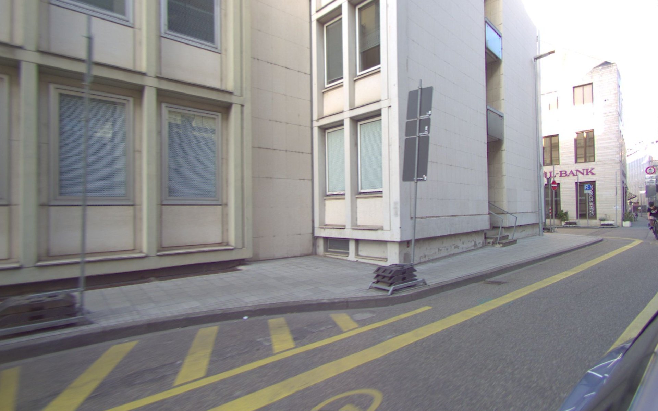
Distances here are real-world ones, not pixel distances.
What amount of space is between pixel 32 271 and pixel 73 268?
58 centimetres

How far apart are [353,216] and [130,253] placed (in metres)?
5.43

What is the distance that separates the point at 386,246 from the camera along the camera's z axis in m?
8.94

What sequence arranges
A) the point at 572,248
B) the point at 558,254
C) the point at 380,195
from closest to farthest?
the point at 380,195 < the point at 558,254 < the point at 572,248

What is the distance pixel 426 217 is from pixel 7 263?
28.9 ft

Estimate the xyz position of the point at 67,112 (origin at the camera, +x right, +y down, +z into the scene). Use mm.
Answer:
(-5050, -1686, 6682)

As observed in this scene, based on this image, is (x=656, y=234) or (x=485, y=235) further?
(x=656, y=234)

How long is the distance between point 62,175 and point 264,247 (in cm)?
477

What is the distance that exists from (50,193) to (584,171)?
112 feet

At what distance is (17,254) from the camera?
6.09m

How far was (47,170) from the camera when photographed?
640cm

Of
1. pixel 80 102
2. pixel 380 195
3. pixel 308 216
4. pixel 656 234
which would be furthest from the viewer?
pixel 656 234

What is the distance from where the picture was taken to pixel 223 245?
27.3 ft

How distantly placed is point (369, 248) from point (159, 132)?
5886 millimetres

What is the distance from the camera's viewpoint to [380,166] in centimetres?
913

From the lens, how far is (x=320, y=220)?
10.4 meters

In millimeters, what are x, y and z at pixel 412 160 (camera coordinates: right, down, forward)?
(1833, -818, 7087)

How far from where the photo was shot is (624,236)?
16265mm

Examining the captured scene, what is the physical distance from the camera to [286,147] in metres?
9.95

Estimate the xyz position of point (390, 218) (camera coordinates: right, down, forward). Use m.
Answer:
(1.63, 0.41, 8.49)

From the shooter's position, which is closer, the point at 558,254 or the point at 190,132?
the point at 190,132

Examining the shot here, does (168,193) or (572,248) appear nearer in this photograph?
(168,193)

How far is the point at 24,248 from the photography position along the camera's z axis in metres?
5.90
